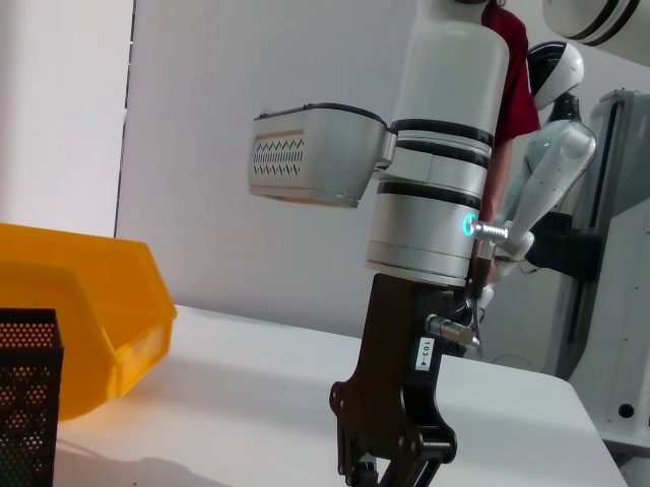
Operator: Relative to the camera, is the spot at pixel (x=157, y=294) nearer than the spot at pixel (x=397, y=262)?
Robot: No.
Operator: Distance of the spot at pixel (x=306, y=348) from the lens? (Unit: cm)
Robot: 69.6
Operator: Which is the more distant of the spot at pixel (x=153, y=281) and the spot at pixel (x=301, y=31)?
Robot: spot at pixel (x=301, y=31)
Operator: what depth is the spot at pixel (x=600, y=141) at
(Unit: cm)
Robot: 188.8
